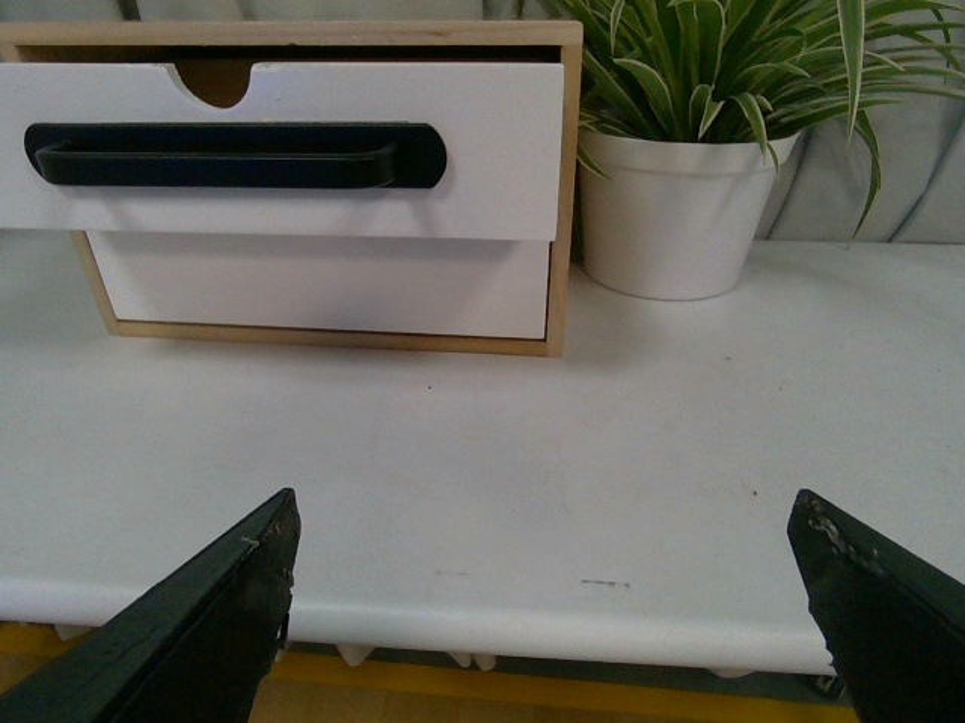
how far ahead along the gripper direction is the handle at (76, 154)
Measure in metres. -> Roughly 0.225 m
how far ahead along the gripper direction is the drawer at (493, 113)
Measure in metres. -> Roughly 0.213 m
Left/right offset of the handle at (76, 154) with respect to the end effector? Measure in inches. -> Left: 8.1 in
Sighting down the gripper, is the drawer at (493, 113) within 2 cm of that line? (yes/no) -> No
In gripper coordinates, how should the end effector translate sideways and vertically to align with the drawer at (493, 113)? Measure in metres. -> Left: 0.004 m and up: 0.035 m
